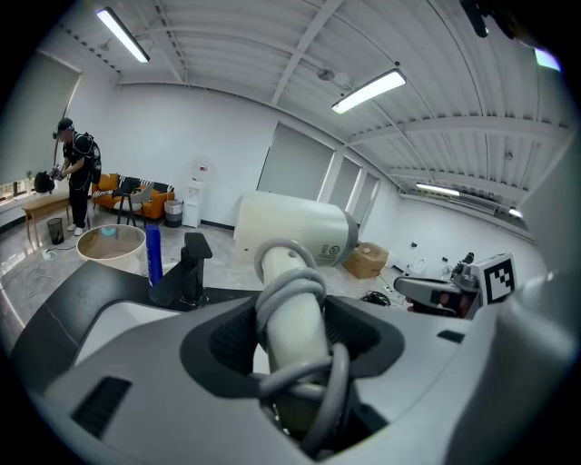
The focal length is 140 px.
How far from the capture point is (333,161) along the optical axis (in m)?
3.016

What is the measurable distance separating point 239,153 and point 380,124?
2.658m

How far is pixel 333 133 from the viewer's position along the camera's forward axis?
252.8 cm

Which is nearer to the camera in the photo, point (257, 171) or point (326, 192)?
point (257, 171)

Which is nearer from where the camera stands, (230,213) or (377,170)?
(230,213)

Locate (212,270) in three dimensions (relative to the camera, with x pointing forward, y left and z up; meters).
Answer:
(1.433, 0.915, -0.437)

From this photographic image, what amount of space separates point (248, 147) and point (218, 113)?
0.900m

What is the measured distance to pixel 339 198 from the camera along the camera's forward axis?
3.434m

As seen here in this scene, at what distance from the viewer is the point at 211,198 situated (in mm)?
2401

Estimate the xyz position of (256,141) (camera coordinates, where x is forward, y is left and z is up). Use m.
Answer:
(2.330, 0.687, 1.769)

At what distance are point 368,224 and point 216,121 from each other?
15.191ft

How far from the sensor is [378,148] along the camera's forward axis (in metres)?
2.621

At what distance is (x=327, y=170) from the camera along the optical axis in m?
3.127

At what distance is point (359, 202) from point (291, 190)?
2036 mm

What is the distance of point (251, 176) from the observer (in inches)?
100.01

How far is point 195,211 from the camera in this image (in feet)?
6.918

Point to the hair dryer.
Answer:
[295, 231]

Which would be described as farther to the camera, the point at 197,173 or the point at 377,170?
the point at 377,170
